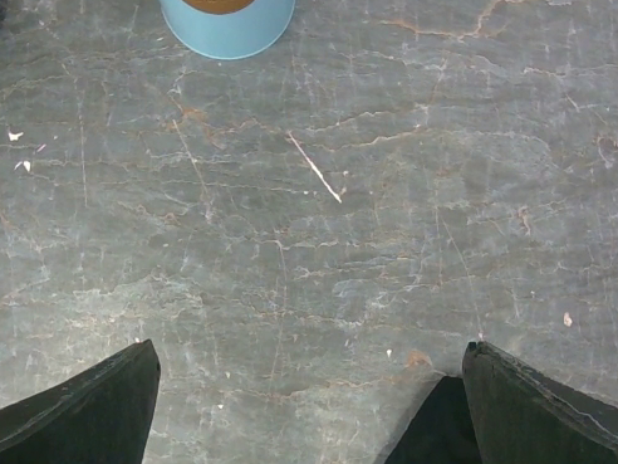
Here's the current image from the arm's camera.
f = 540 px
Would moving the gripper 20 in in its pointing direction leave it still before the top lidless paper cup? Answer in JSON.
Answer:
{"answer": false}
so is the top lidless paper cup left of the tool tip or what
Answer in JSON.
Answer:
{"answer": true}
